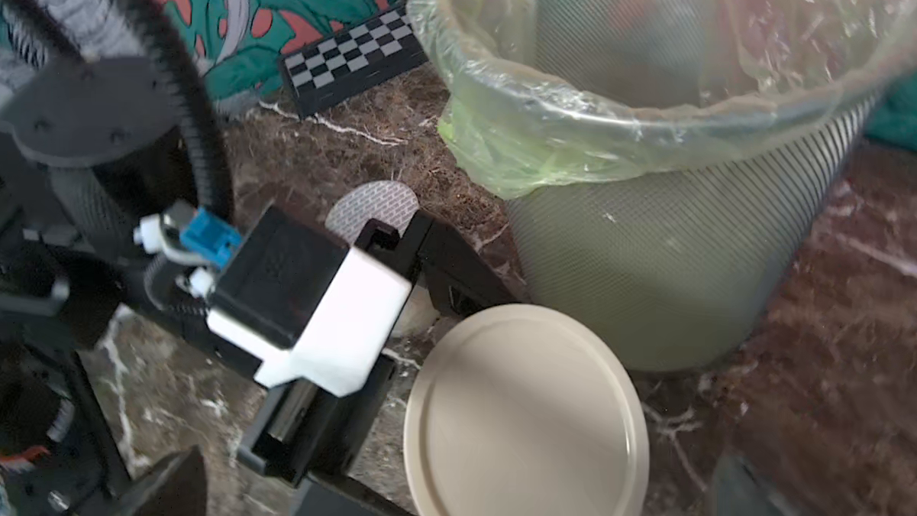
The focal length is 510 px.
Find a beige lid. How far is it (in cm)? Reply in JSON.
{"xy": [524, 449], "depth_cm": 16.7}
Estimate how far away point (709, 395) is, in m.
0.404
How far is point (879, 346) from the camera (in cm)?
39.9
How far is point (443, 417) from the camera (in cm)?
17.0
